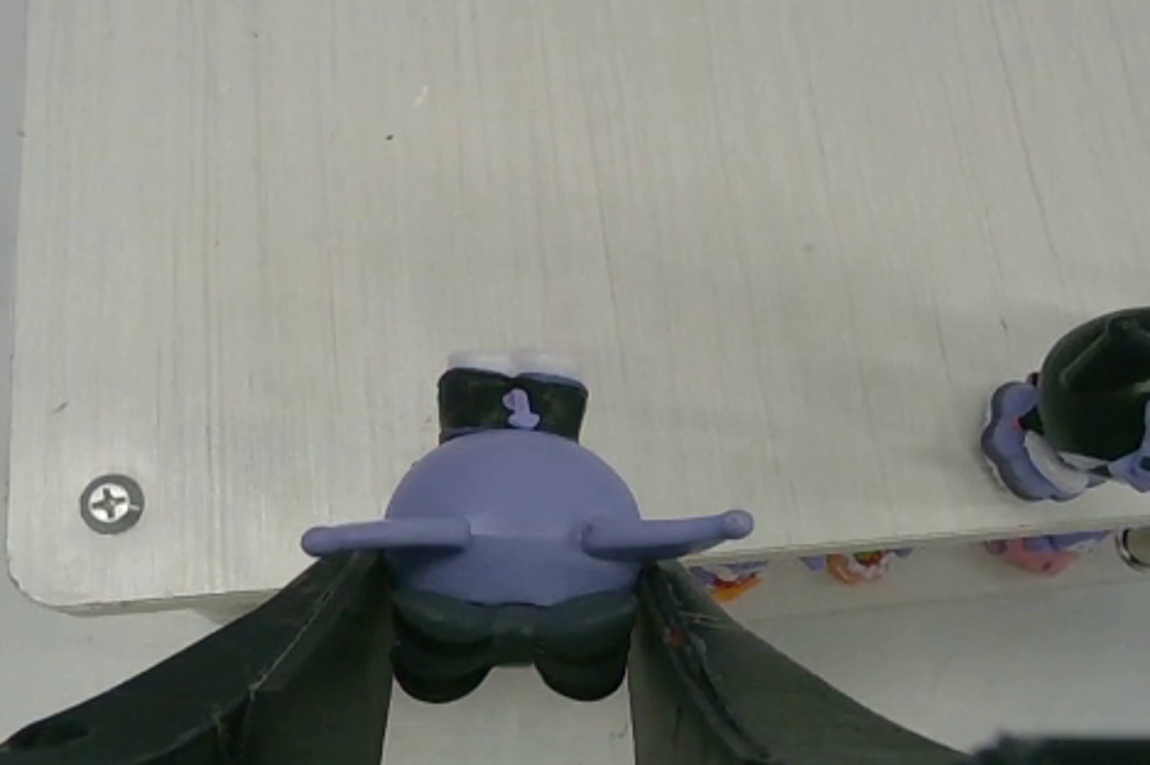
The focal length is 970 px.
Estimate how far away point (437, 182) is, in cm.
22.0
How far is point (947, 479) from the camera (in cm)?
21.7
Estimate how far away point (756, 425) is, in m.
0.214
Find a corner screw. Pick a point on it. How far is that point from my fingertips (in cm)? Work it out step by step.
Where the fingertips would meet: at (511, 558), depth ≈ 14.9 cm
Corner screw: at (116, 498), depth ≈ 19.0 cm
Ahead = object depth − fingertip depth = 19.0 − 14.9 = 4.1 cm
Right of the fingertips ≈ -8.0 cm
Down from the fingertips ≈ -0.7 cm
Distance = √(ahead² + right² + down²) = √(4.1² + (-8.0)² + (-0.7)²) = 9.0 cm
